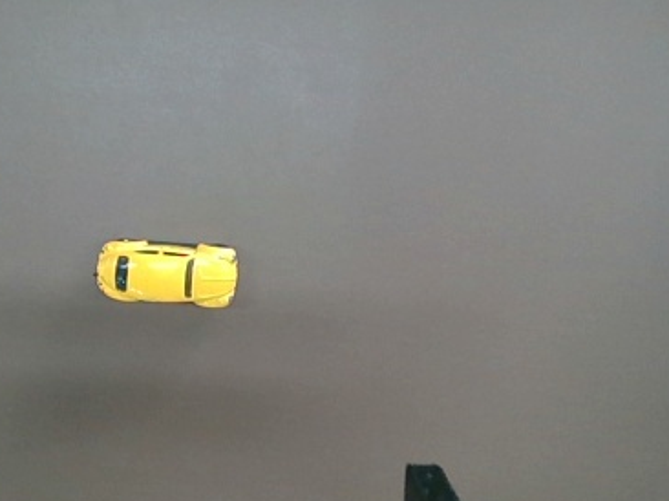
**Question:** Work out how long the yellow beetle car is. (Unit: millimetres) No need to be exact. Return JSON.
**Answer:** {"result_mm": 106}

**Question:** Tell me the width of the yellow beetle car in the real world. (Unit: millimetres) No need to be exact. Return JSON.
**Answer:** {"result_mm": 46}

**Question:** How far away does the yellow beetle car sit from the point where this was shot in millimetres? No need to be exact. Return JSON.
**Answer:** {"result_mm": 527}

